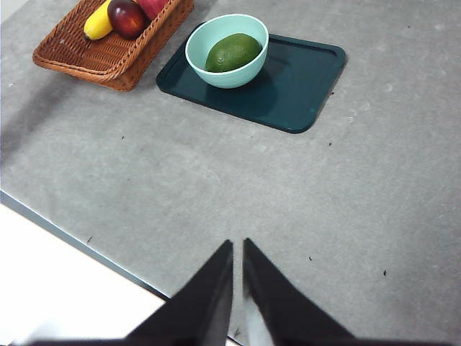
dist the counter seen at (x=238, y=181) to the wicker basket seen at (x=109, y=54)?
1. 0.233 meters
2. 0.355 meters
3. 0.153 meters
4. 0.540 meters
2
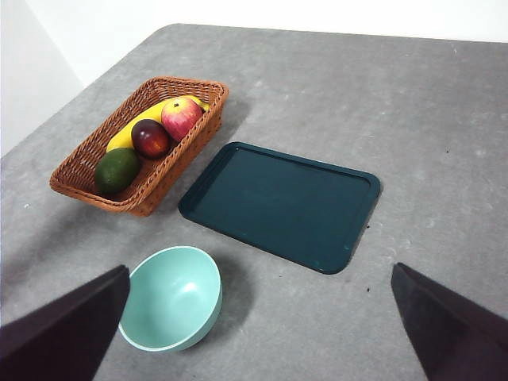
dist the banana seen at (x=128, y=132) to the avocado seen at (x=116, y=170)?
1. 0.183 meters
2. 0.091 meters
2
